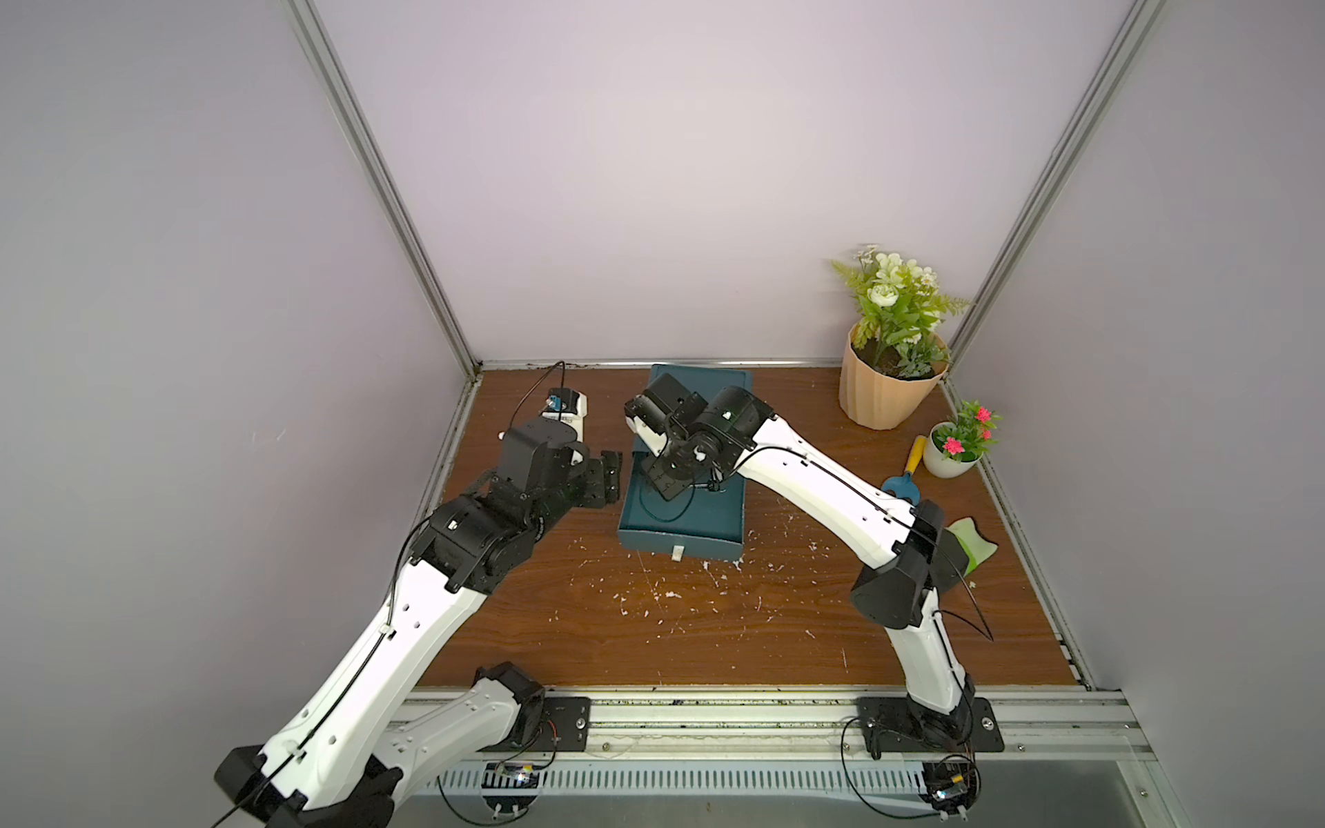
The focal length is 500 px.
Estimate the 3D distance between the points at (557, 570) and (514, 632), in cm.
11.9
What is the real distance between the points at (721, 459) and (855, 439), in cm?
64.7
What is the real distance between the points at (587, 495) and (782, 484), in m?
0.237
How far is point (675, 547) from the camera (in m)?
0.742
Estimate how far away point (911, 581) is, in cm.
46.2
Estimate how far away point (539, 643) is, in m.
0.830
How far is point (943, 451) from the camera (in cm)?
94.0
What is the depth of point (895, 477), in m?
1.023
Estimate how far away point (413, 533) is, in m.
0.452
